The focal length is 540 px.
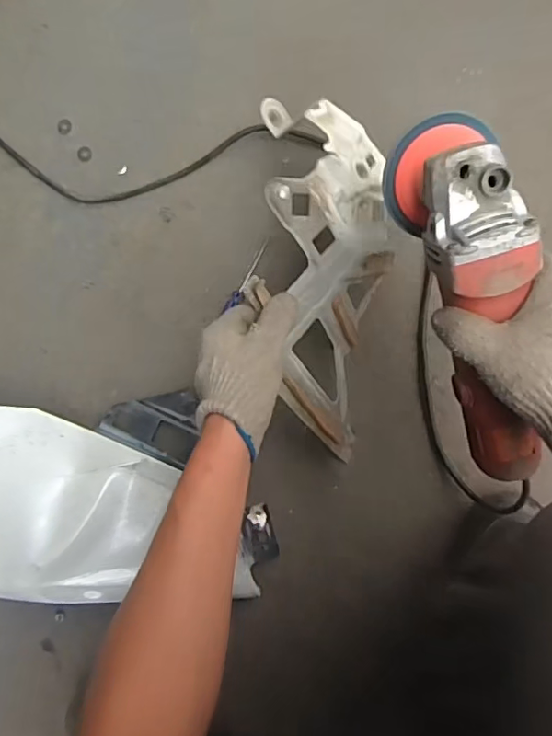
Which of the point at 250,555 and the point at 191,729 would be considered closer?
the point at 191,729

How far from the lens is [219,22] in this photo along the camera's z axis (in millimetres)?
618

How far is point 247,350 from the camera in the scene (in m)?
0.430

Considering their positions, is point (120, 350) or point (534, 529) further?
point (120, 350)

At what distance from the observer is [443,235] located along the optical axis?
36.8 centimetres

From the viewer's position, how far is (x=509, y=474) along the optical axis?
44.8 cm

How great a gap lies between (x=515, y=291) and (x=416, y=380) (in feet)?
0.740

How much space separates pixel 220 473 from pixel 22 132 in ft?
1.607

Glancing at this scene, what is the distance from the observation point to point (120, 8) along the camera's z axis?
24.42 inches

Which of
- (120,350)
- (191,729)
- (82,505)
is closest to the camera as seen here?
(191,729)

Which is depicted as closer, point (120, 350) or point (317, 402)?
point (317, 402)

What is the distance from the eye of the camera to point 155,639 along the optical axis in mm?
349

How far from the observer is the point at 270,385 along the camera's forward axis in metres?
0.433

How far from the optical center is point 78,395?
0.600 metres

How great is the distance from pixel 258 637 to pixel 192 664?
10.22 inches

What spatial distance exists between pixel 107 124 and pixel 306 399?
0.406 meters

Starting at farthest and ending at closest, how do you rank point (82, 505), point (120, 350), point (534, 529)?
point (120, 350) → point (82, 505) → point (534, 529)

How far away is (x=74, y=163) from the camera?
0.625 metres

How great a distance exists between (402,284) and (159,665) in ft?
1.342

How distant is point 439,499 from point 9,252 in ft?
1.831

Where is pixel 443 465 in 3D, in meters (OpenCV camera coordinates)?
(0.180, 0.105, 0.580)

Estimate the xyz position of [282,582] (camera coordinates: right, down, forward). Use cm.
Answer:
(0.8, 23.7, 59.8)

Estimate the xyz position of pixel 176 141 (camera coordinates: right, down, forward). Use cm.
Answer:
(-11.4, -26.0, 62.0)
